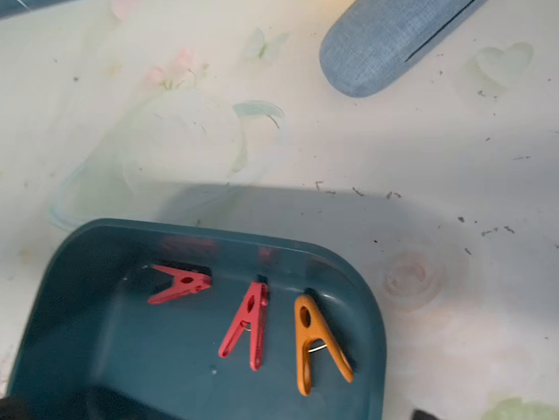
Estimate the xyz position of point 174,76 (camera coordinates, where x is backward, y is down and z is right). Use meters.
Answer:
(-0.377, -0.133, -0.114)

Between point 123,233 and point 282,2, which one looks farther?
point 282,2

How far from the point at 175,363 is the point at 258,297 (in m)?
0.086

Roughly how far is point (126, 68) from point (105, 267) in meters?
0.242

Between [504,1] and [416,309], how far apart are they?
0.736 feet

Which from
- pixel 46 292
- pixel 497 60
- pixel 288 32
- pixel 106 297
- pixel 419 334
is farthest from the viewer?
pixel 288 32

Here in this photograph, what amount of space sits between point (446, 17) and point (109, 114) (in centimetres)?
34.2

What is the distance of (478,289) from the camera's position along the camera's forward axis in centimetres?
21.5

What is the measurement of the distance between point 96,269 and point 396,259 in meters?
0.231

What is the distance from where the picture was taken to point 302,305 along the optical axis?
23.2cm

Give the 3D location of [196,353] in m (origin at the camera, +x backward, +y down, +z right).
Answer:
(-0.258, 0.104, -0.065)

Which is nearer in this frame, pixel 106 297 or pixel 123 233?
pixel 123 233

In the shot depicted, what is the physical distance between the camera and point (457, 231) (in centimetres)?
23.1

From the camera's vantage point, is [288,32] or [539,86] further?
[288,32]

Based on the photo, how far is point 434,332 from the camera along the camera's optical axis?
21.5 cm

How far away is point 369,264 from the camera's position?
9.52 inches

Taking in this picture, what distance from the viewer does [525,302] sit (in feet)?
0.674

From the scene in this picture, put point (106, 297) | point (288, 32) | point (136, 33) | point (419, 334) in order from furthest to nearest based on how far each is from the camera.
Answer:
point (136, 33), point (288, 32), point (106, 297), point (419, 334)

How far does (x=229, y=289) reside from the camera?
26.7cm

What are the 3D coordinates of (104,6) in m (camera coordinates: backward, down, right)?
(-0.469, -0.251, -0.236)

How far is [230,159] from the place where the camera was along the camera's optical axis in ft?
1.028

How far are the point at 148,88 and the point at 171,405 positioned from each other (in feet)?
0.993

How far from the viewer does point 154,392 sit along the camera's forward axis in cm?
25.6
